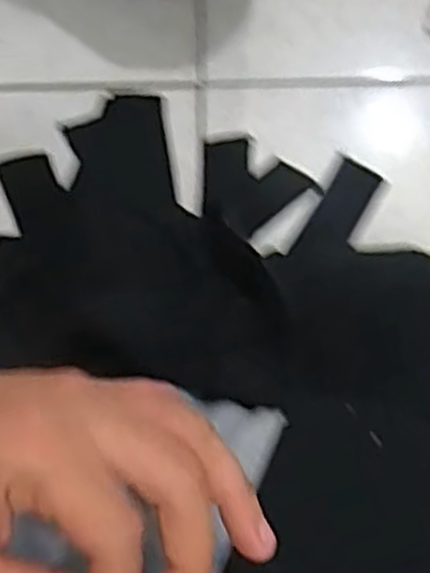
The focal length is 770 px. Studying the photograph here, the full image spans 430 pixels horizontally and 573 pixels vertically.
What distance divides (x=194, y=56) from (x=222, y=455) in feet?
1.621

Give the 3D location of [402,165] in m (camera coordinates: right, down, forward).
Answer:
(0.154, -0.098, 0.621)

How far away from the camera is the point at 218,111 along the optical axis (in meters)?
0.653

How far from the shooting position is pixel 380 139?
2.069 ft

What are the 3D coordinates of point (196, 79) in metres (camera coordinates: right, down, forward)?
(-0.014, -0.177, 0.671)

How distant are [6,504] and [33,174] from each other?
0.435 meters

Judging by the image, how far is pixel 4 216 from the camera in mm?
612

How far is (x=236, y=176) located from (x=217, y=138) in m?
0.044

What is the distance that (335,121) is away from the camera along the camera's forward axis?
64.4 cm

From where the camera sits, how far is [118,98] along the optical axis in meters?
0.667

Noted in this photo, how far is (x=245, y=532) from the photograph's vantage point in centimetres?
26.6

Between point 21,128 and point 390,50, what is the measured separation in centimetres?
32.2

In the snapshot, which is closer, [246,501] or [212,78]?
[246,501]

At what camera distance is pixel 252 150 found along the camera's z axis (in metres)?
0.633

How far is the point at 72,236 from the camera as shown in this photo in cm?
59.7

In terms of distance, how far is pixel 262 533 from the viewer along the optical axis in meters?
0.267

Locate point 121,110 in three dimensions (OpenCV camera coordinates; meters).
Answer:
(-0.076, -0.146, 0.659)

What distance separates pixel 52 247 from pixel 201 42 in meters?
0.235

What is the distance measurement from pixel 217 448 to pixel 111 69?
48.9 cm

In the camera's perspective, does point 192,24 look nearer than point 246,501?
No
